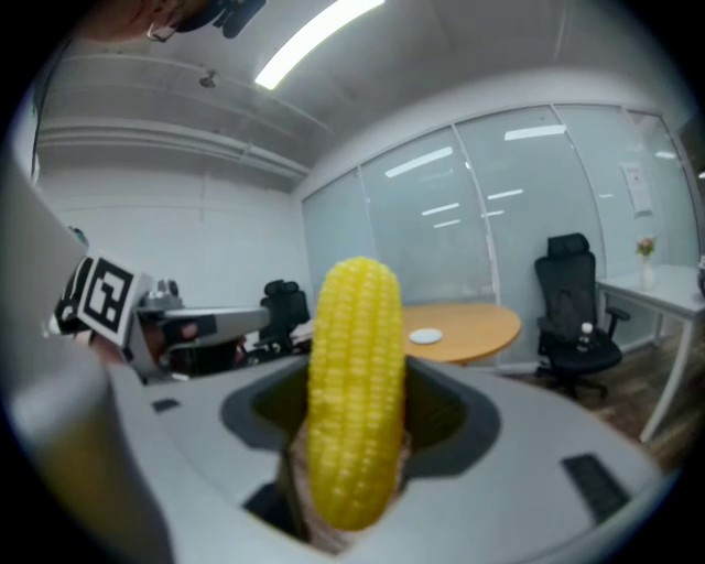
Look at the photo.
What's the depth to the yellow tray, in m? no yellow tray visible
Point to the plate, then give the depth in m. (425, 336), 0.71 metres
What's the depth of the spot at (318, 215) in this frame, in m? 2.19
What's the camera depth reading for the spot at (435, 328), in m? 0.81
